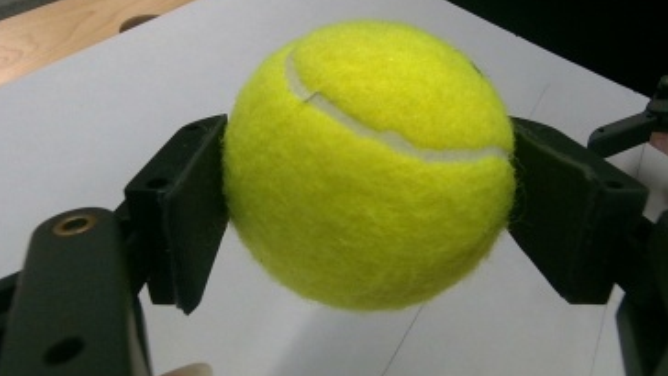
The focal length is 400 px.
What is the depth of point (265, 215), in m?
0.086
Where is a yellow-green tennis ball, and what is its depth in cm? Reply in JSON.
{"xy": [367, 138], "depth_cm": 7.6}
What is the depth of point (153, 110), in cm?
27.2
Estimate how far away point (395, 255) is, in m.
0.078
